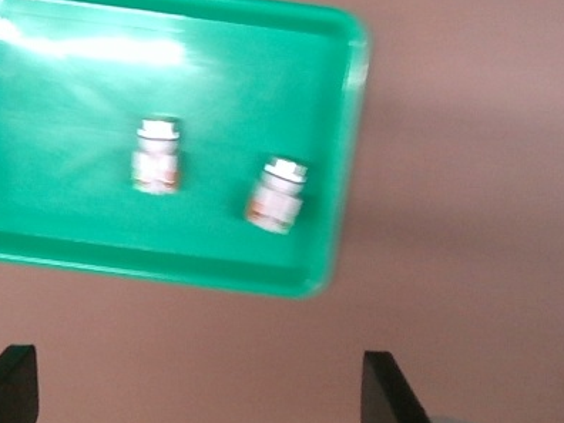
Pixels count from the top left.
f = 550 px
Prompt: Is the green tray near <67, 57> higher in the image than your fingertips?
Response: Yes

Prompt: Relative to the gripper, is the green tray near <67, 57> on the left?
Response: Yes

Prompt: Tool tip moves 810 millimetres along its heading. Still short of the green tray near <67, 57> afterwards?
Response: No

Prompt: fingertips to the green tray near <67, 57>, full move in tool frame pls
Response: Left by 135 millimetres, up by 135 millimetres, forward by 326 millimetres

